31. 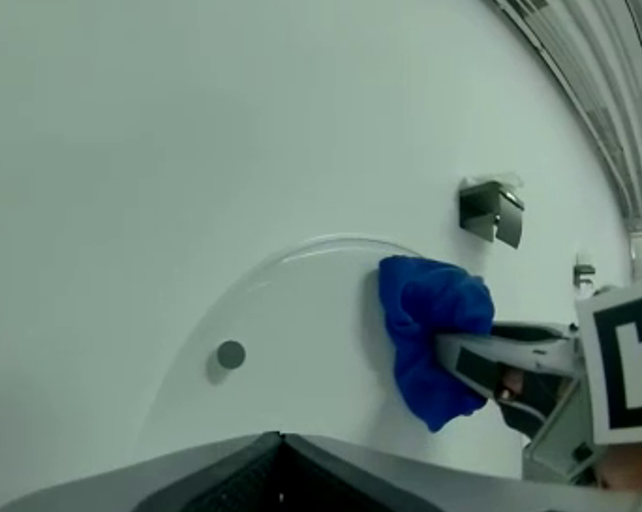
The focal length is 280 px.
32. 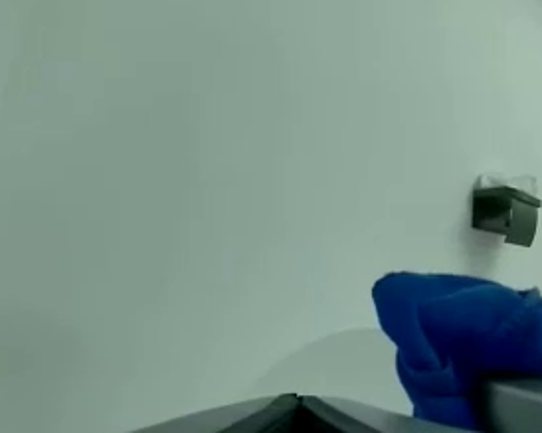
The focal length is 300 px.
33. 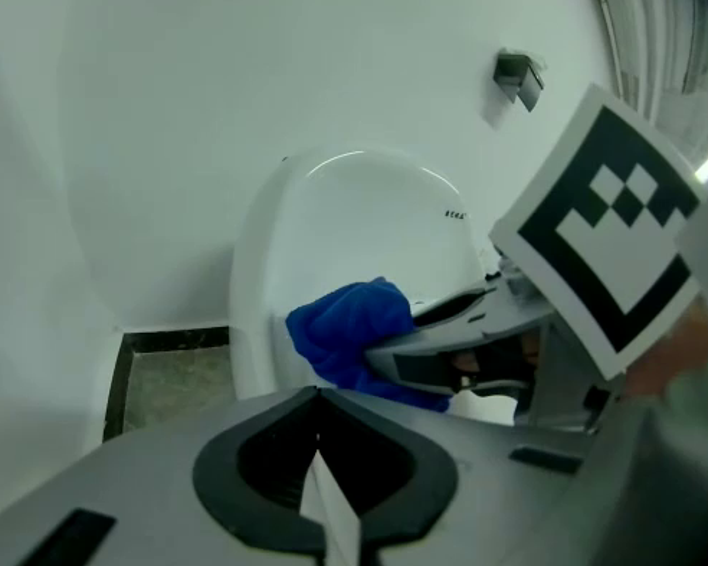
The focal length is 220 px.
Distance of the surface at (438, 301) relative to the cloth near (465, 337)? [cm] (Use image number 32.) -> 2.1 cm
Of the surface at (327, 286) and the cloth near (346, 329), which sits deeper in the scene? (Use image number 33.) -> The surface at (327, 286)
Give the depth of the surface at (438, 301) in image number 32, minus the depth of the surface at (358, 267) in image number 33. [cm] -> -13.5 cm
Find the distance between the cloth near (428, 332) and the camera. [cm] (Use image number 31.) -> 21.2 cm
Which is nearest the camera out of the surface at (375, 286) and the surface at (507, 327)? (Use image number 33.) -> The surface at (507, 327)
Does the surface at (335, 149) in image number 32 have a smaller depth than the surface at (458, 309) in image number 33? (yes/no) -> No
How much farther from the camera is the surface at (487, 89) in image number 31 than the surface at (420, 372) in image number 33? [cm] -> 84.2 cm
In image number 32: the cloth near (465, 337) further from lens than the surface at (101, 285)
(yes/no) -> No
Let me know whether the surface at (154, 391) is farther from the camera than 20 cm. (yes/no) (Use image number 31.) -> Yes
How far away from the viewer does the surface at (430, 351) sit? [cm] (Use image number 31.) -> 21.3 cm
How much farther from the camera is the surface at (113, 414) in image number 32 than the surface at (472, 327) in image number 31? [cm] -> 24.7 cm
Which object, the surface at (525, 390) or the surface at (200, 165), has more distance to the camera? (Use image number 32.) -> The surface at (200, 165)
